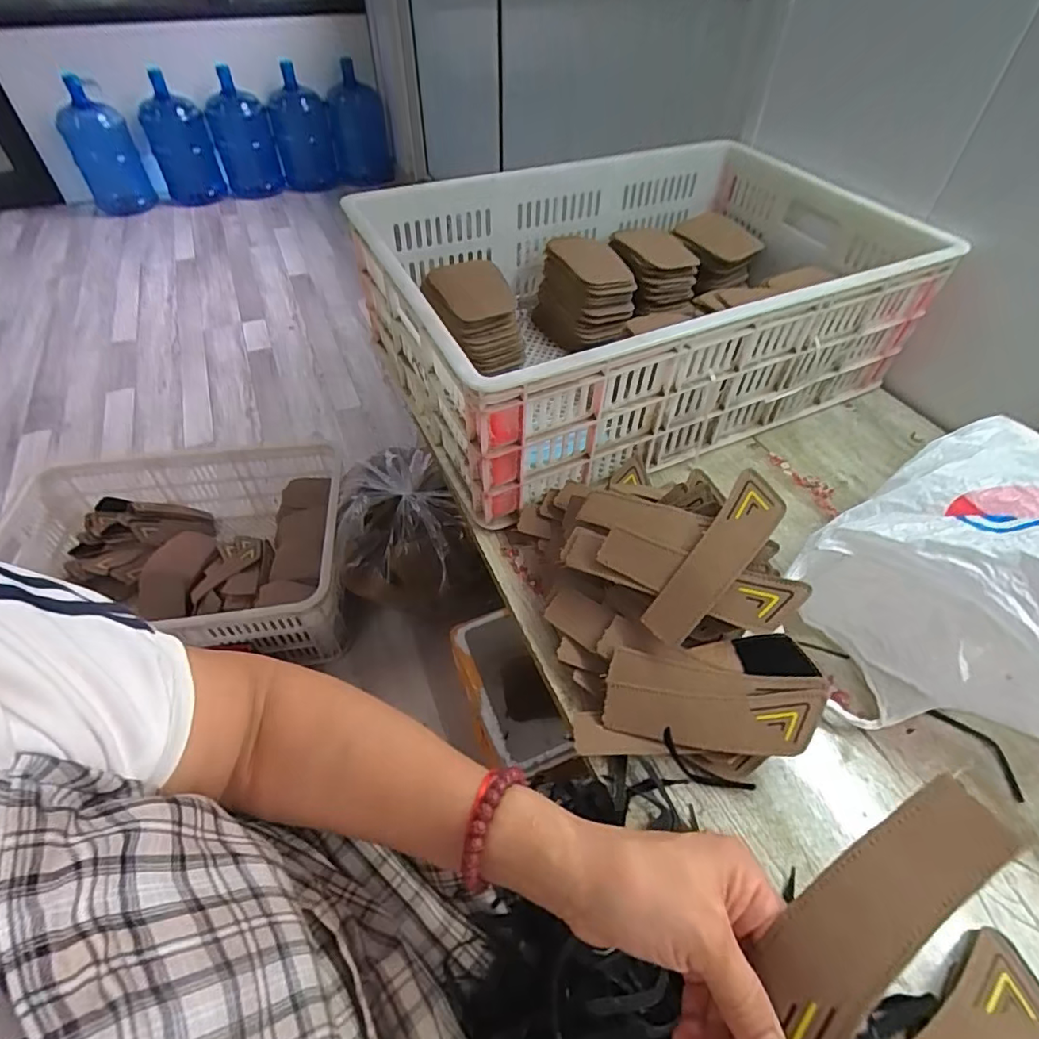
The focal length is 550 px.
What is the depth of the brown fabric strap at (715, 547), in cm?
42.0
